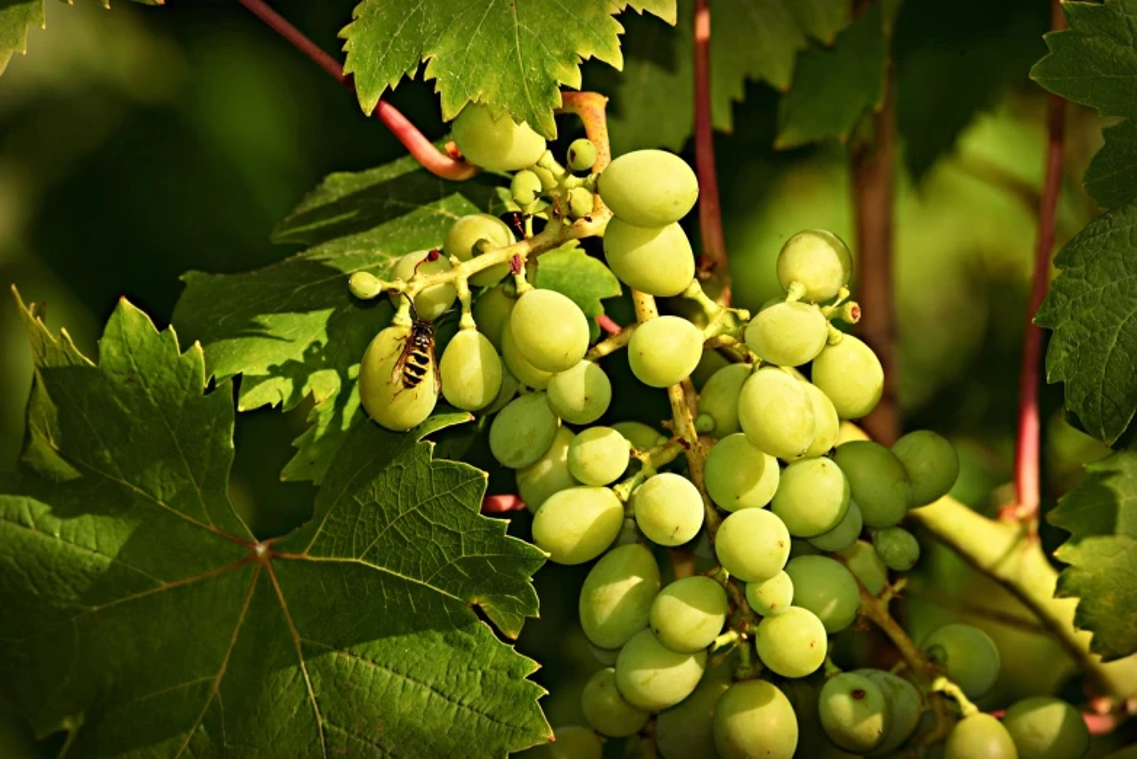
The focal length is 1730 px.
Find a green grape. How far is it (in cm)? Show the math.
Pixel: (391, 386)
Edges: (378, 333), (409, 428)
Span in pixels = √((409 − 378)² + (428 − 333)²) = 100 px
Real span ≈ 1.9 cm
Distance from the camera = focal length × real span ÷ span in pixels = 1730 × 1.9 ÷ 100 = 32.9 cm
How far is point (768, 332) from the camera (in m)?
0.330
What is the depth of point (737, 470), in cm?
33.3
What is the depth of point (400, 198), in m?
0.411
